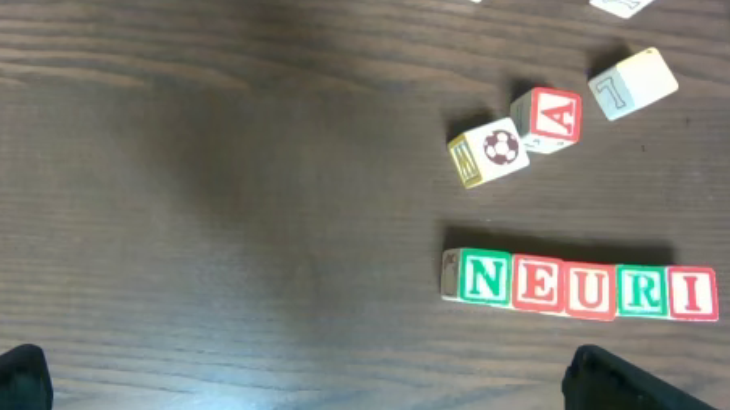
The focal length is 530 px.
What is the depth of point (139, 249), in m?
0.306
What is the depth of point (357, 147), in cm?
32.6
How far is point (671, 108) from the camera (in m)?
0.345
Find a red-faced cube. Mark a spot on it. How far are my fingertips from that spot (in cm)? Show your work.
Where the fingertips would meet: at (296, 376), depth ≈ 9.5 cm
Red-faced cube: at (548, 108), depth ≈ 30.6 cm
Forward = object depth − fingertip depth = 30.6 − 9.5 = 21.1 cm
Right of the fingertips ≈ 14.5 cm
Down from the fingertips ≈ -8.2 cm
Straight-line distance = √(forward² + right² + down²) = √(21.1² + 14.5² + (-8.2)²) = 26.9 cm
